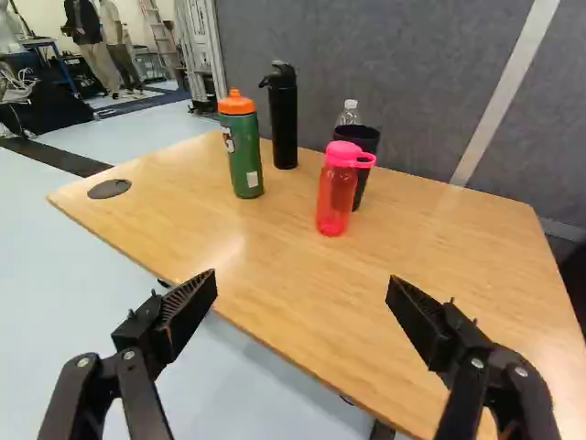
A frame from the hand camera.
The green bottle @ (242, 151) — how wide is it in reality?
2.8 inches.
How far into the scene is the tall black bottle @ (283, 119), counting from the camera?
22.0 inches.
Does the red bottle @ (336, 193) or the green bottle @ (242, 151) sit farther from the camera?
The green bottle.
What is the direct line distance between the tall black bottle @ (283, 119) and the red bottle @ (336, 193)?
12.0 inches.
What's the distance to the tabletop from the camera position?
20.8 inches.
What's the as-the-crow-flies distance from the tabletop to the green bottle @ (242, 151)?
10.9 inches.
